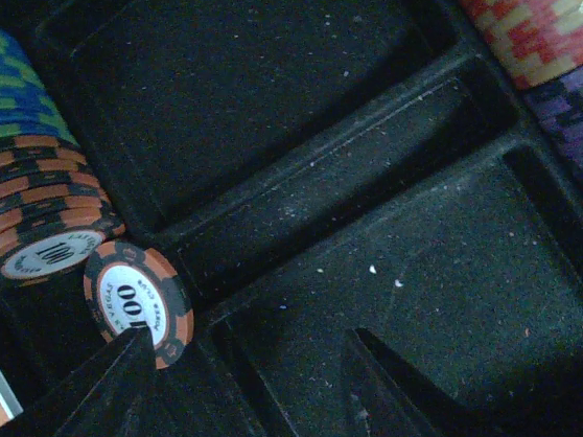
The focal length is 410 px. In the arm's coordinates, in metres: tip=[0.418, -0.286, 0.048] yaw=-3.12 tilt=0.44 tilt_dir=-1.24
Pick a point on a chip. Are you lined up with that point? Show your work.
Chip: at (134, 288)
Going straight down, the gripper lands at: (262, 315)
Error right in the image ≈ -0.036 m
Error up in the image ≈ 0.010 m
Image right, in the arm's axes = (cos(yaw), sin(yaw)) = (cos(-3.12), sin(-3.12)) = (-1.000, -0.022)
Image up, in the arm's axes = (-sin(yaw), cos(yaw)) = (0.022, -1.000)
Move = error right * image right + error up * image up = -0.036 * (-1.000, -0.022) + 0.010 * (0.022, -1.000) = (0.036, -0.009) m
Target = tip + move = (0.418, -0.286) + (0.036, -0.009) = (0.454, -0.295) m
Length of the move = sqrt(0.036^2 + (-0.009)^2) = 0.037 m
Lined up (within 0.02 m)? 0.037 >= 0.02, so no
